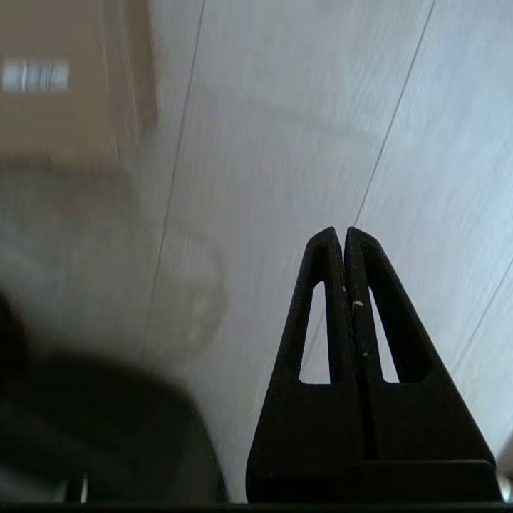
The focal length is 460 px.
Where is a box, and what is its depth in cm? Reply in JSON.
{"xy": [3, 79], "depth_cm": 28.9}
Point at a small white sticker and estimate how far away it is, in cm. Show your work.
Position in the image: (31, 75)
Edges: (1, 76), (69, 76)
Size in the image = 69 - 1 = 68 px
True size ~ 4.2 cm
Depth = focal length * true size / size in the image = 460 * 4.2 / 68 = 28.4 cm
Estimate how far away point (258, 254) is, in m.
0.522
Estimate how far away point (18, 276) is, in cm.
51.9
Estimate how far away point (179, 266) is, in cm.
52.4
